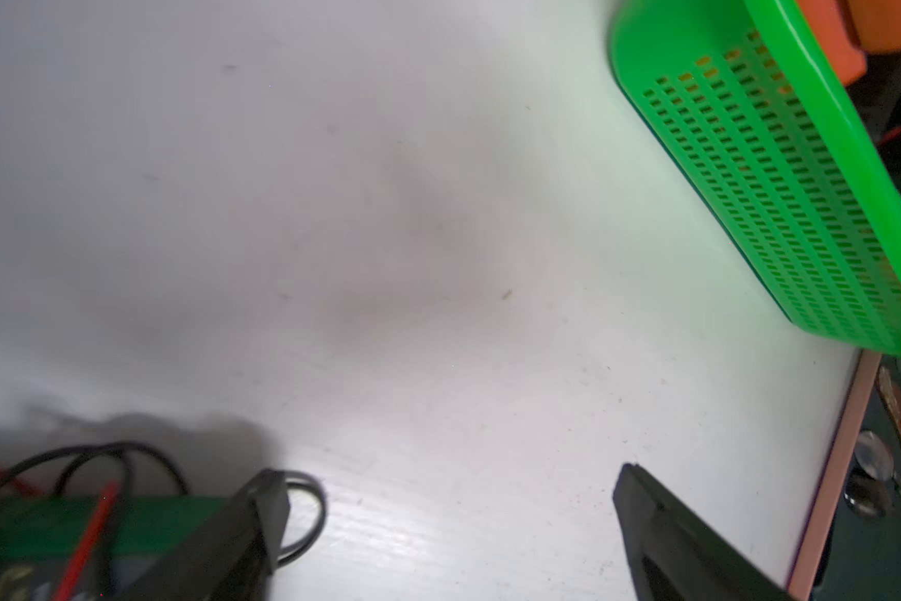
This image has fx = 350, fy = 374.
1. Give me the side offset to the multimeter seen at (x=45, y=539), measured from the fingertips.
left 11.9 cm
